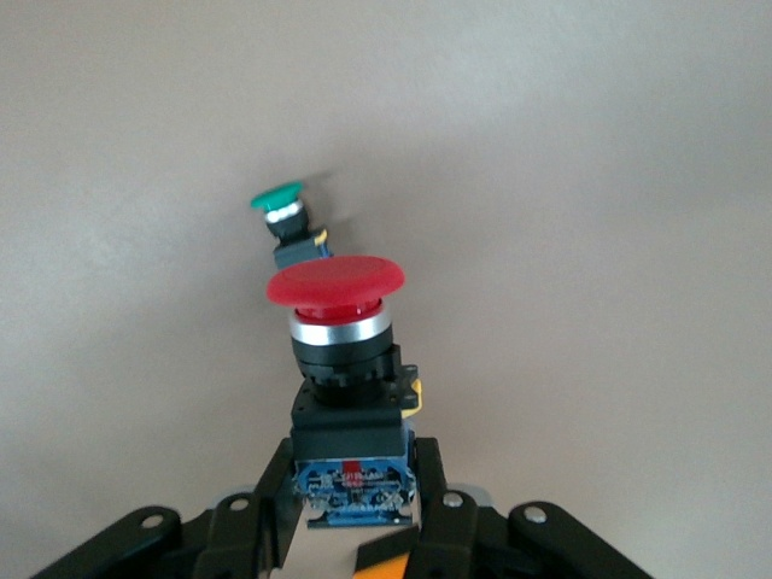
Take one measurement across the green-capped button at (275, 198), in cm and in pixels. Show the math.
True size: about 3.7 cm
Edges: (252, 208), (302, 188)
Size in the image = sqrt((302 - 252)^2 + (208 - 188)^2) = 54 px
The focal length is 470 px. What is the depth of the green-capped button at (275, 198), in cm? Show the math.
Depth = focal length * true size / size in the image = 470 * 3.7 / 54 = 32.2 cm
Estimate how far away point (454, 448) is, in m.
0.410
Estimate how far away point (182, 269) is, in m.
0.367
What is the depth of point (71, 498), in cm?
46.3
